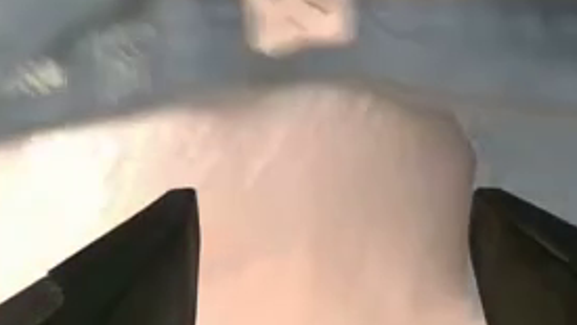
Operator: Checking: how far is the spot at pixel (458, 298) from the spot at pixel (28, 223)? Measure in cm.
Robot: 17.4 centimetres.
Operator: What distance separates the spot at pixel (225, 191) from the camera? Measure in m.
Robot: 0.270 metres.
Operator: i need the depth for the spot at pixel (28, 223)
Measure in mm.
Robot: 262 millimetres.
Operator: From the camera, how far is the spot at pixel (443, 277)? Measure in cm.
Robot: 28.2 centimetres.
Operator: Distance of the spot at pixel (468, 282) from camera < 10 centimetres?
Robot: No.
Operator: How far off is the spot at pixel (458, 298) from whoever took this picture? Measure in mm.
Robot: 284 millimetres.
